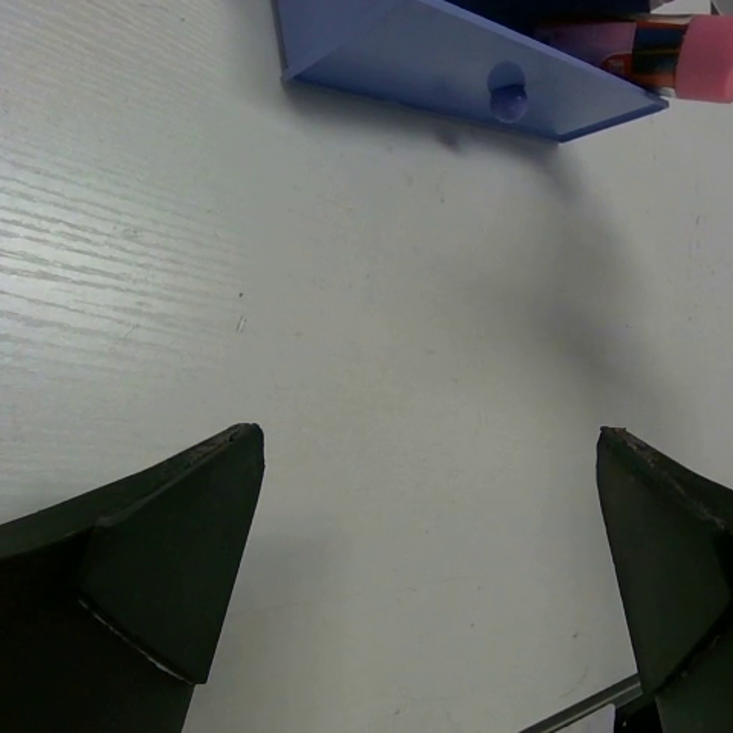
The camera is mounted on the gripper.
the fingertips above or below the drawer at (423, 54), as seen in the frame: Below.
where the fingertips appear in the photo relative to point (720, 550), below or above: Above.
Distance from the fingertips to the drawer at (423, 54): 0.18m.
